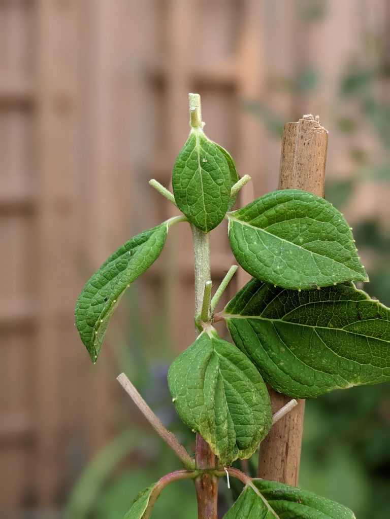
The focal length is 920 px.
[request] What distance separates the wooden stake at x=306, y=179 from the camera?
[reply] 274 mm.
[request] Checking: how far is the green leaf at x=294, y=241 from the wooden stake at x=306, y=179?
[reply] Best guess: 35 mm.
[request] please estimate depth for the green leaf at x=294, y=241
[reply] About 246 mm from the camera.
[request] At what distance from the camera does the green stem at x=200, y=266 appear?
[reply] About 260 mm.
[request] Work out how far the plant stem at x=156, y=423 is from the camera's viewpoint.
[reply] The plant stem at x=156, y=423 sits about 269 mm away.
